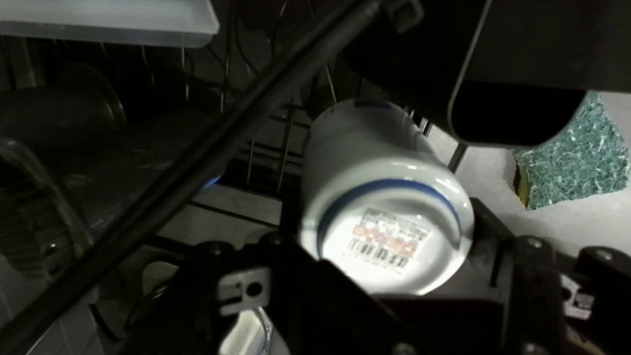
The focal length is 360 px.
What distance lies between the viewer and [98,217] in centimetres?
18.7

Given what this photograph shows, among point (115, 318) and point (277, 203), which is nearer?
point (277, 203)

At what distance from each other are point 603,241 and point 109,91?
432 millimetres

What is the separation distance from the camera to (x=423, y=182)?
0.441 ft

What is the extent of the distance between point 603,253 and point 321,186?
0.09 m

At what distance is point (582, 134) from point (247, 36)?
0.836 ft

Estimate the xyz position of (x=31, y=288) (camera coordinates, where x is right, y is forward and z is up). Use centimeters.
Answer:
(-31.7, 40.3, -12.3)

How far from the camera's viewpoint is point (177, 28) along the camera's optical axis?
13.1 centimetres

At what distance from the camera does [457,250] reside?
0.14 meters

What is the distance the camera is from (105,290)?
0.48 m

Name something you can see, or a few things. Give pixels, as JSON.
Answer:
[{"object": "deep-blue ring", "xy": [394, 184]}]

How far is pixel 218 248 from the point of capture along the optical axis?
111 millimetres

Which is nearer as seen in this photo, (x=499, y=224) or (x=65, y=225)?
(x=499, y=224)

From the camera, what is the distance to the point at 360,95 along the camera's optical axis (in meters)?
0.27

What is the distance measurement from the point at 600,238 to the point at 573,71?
28.4cm

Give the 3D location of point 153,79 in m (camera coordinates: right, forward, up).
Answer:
(-0.128, 0.284, 0.078)

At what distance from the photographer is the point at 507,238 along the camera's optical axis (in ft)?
0.42

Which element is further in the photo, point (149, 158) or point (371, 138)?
point (149, 158)
